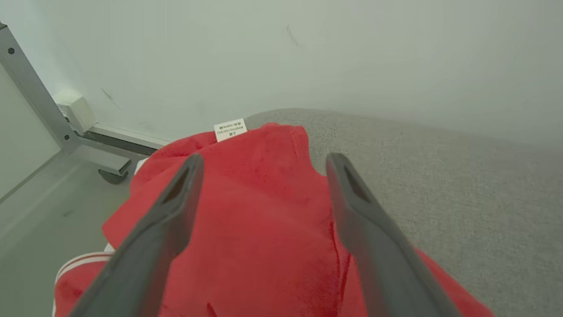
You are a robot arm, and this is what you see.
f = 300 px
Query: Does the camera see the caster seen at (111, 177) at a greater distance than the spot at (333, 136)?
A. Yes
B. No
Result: A.
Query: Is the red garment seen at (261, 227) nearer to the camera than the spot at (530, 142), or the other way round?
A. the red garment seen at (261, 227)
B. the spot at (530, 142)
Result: A.
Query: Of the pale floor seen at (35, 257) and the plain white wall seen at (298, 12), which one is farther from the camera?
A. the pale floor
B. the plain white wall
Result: A.
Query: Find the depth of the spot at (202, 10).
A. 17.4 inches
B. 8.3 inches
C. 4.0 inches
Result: A.
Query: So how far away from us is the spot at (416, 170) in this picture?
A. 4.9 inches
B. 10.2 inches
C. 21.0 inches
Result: B.
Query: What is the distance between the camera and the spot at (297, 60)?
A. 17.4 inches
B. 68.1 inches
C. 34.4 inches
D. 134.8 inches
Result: A.
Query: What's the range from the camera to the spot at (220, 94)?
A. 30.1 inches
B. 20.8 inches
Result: B.
